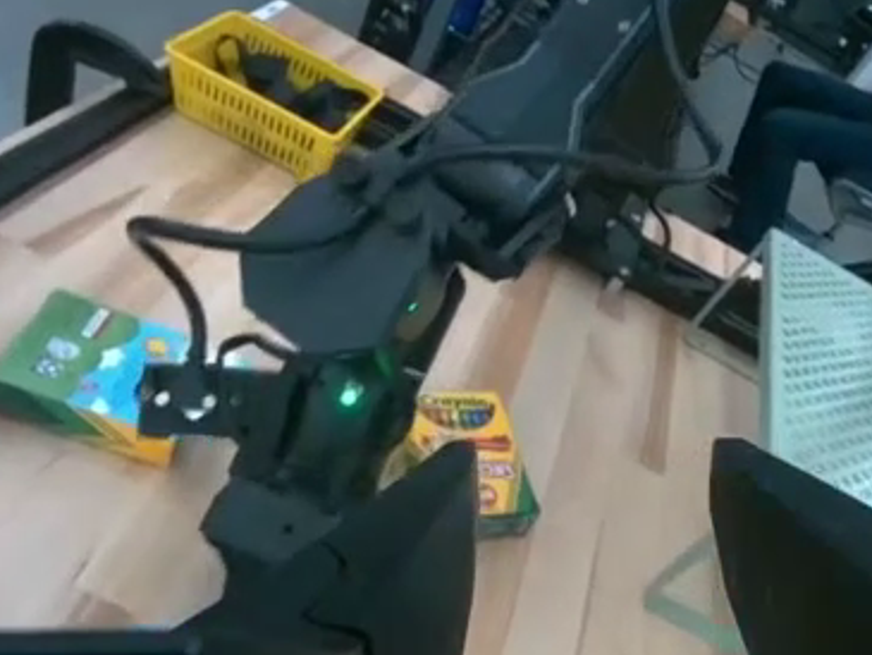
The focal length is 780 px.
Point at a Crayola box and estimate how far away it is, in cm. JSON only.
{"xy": [63, 378], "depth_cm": 40.4}
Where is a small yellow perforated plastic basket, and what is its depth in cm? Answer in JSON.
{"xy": [218, 101], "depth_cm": 62.4}
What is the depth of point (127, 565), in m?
0.38
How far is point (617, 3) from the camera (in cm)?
34.7
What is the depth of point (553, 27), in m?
0.34
